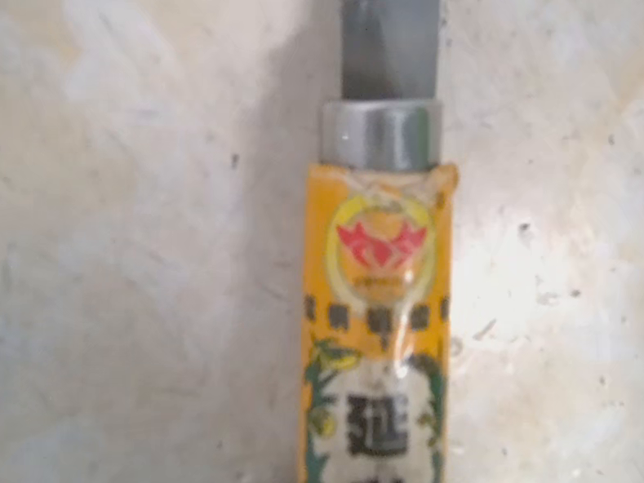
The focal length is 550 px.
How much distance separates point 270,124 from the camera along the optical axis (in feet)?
0.27

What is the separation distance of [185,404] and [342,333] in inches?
1.35

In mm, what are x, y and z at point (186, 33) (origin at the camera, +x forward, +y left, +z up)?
(76, 19, 27)

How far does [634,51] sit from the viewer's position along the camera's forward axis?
0.286 feet

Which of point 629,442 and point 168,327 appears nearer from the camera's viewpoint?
point 168,327

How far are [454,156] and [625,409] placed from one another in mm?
60

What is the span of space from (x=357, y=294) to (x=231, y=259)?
2.5 centimetres

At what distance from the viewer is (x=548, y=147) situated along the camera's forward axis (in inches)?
3.51

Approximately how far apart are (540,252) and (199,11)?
2.61 inches

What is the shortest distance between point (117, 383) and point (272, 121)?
4.4 cm

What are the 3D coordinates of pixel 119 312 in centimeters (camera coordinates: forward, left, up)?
(8.4, 3.0, -1.0)

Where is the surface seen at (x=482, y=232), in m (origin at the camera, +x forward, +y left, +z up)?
(0.091, -0.027, 0.001)

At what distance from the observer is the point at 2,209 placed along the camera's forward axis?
3.03 inches

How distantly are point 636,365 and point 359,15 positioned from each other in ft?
0.27

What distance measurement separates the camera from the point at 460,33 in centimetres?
8.2

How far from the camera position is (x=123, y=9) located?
0.241 ft

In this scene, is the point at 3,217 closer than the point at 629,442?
Yes

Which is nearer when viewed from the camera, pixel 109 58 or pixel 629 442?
pixel 109 58

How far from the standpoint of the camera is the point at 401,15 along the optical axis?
72mm

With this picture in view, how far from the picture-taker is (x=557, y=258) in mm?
95

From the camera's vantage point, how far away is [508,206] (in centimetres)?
9.1
